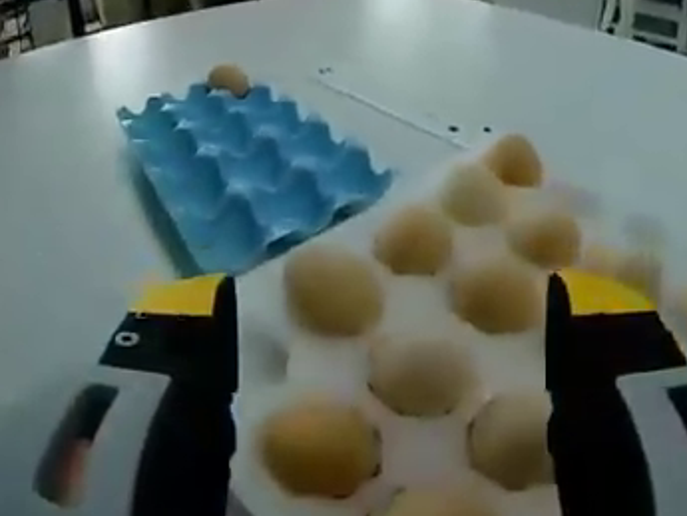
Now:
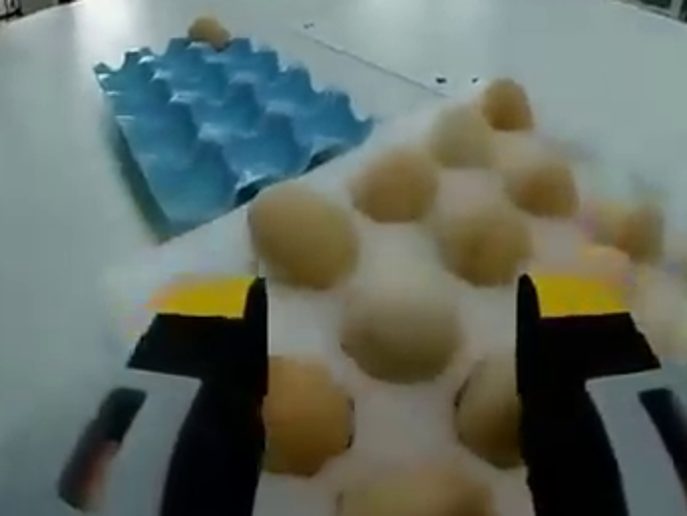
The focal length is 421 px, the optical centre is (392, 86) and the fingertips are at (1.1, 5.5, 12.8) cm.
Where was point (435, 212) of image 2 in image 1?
[450, 265]
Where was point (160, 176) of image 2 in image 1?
[190, 229]
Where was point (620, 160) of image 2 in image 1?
[621, 208]
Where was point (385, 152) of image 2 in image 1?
[403, 207]
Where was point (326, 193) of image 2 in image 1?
[351, 248]
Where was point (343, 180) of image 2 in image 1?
[365, 235]
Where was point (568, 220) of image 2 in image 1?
[572, 269]
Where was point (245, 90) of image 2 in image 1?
[269, 144]
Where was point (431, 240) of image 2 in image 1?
[447, 291]
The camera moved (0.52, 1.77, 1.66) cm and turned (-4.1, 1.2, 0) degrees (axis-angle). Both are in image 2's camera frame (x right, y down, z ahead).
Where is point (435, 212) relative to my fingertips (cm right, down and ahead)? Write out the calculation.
Match in image 1: (450, 265)
Lens distortion: too large to triangulate
Depth ≈ 17.8 cm
Right of the camera ≈ 1.9 cm
Down from the camera ≈ 5.5 cm
From the fingertips = (right, down, depth) - fingertips = (1.9, 5.5, 17.8) - (1.1, 5.5, 12.8) = (0.8, 0.0, 5.0) cm
Between the fingers? no
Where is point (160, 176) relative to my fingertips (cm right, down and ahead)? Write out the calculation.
Match in image 1: (190, 229)
Lens distortion: too large to triangulate
Depth ≈ 19.7 cm
Right of the camera ≈ -12.4 cm
Down from the camera ≈ 4.8 cm
From the fingertips = (right, down, depth) - fingertips = (-12.4, 4.8, 19.7) - (1.1, 5.5, 12.8) = (-13.5, -0.7, 6.9) cm
Between the fingers? no
